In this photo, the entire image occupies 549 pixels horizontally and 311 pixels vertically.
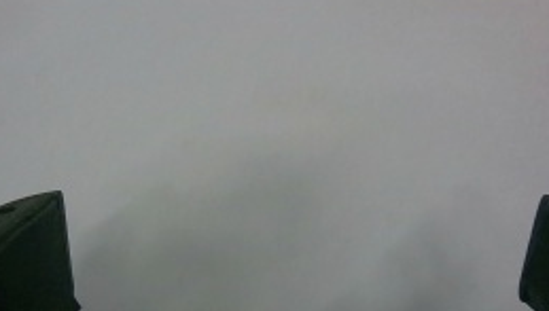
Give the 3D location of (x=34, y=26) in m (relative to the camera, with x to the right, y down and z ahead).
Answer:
(-0.098, -0.053, 0.187)

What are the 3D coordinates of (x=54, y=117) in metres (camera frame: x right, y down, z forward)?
(-0.079, -0.014, 0.162)

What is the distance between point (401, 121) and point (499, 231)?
0.164 feet

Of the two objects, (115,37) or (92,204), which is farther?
(115,37)

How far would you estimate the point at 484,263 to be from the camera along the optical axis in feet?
0.465

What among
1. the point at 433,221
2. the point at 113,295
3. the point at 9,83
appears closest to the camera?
the point at 113,295

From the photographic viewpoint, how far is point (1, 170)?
0.488 feet

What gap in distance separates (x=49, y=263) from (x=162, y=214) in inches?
2.56

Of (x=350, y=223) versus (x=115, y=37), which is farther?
(x=115, y=37)

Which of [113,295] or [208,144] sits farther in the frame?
[208,144]

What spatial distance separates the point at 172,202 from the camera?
146 millimetres

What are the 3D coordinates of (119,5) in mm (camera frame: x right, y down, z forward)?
(-66, -64, 197)

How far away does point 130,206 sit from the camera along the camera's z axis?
0.145 m

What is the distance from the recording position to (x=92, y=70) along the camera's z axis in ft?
0.576

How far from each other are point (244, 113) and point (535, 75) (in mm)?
115

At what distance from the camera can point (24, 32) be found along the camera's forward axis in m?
0.185

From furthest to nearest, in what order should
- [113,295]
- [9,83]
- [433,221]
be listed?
[9,83] > [433,221] > [113,295]

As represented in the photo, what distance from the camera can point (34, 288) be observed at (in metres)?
0.074

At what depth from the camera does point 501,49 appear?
0.194m

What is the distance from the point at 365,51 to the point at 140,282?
123 millimetres

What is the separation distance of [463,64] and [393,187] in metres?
0.067

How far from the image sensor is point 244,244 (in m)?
0.140
